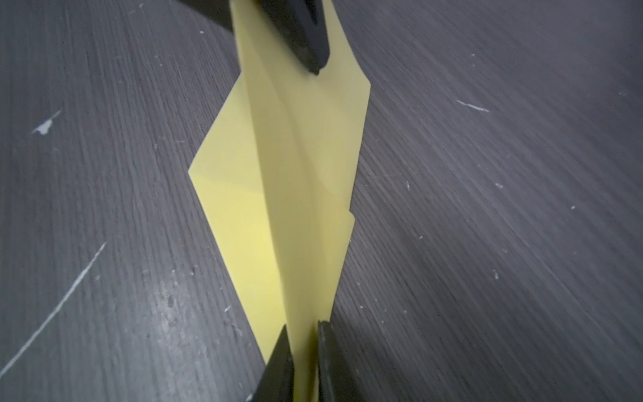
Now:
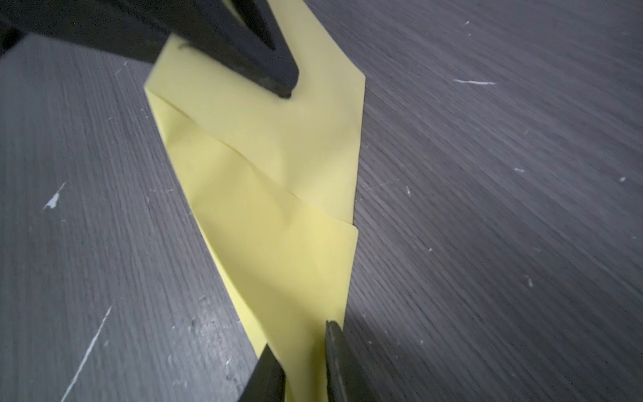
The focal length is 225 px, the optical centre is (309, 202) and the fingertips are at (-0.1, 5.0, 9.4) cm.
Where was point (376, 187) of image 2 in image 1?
[381, 176]
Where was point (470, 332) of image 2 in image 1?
[445, 308]
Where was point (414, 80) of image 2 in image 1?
[424, 92]
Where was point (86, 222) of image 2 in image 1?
[83, 156]
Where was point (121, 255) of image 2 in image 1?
[121, 195]
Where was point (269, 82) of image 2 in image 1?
[306, 53]
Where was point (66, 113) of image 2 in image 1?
[67, 39]
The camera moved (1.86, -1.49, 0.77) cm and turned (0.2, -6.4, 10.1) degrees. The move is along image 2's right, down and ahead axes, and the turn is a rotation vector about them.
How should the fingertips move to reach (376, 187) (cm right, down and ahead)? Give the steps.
In image 1: (381, 176)
Lens distortion: small
Without the rotation = (381, 176) rotated by (-0.2, 6.4, -10.1) degrees = (404, 161)
Parallax in x = 404 - 376 = 28 px
Pixels from centre = 404 - 309 = 95 px
Depth = (focal length * move right - pixels from centre * move ahead) / parallax = (225 * 1.86 - 95 * 0.77) / 28 = (418.5 - 73.15) / 28 = 345.35 / 28 = 12.3 cm
Right of the camera = (x - centre x) * depth / focal length = (376 - 309) * 12.3 / 225 = 3.7 cm
Down from the camera = (y - centre y) * depth / focal length = (187 - 202) * 12.3 / 225 = -0.8 cm
From the fingertips = (right, down, depth) - fingertips = (3.7, -0.8, 12.3) - (-0.1, 5.0, 9.4) = (3.8, -5.8, 2.9) cm
If I closed now, would that point be between the fingertips? no
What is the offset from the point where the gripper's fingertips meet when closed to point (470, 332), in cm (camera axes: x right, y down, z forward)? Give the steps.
In image 1: (445, 308)
Lens distortion: small
Without the rotation = (445, 308) rotated by (-0.2, 6.4, -10.1) degrees = (501, 288)
Parallax in y = 288 - 332 = -44 px
Pixels from centre = 288 - 202 = 86 px
Depth = (focal length * move down - pixels from centre * move ahead) / parallax = (225 * (-1.49) - 86 * 0.77) / (-44) = (-335.25 - 66.22) / (-44) = -401.47 / (-44) = 9.1 cm
Right of the camera: about 6.6 cm
Down from the camera: about 4.9 cm
From the fingertips = (right, down, depth) - fingertips = (6.6, 4.9, 9.1) - (-0.1, 5.0, 9.4) = (6.7, -0.1, -0.3) cm
If I closed now, would that point be between the fingertips? no
